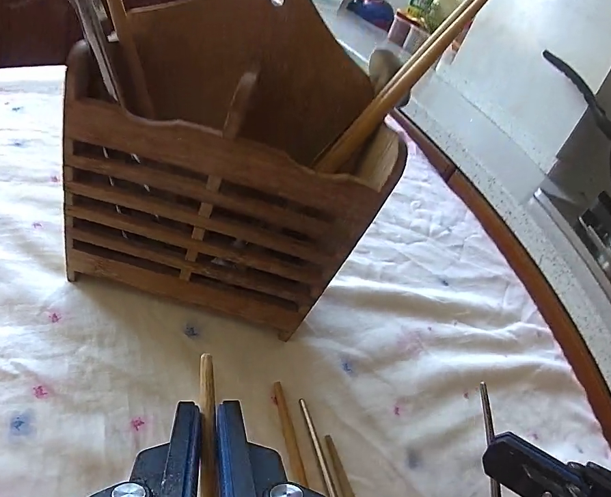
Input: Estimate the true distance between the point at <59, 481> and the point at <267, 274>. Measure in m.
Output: 0.146 m
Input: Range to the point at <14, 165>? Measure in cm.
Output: 26.1 cm
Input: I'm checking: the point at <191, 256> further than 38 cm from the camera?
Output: no
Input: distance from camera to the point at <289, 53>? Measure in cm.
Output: 20.2 cm
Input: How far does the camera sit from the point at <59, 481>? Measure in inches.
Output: 5.5 in
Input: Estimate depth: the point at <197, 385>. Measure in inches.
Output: 8.1 in
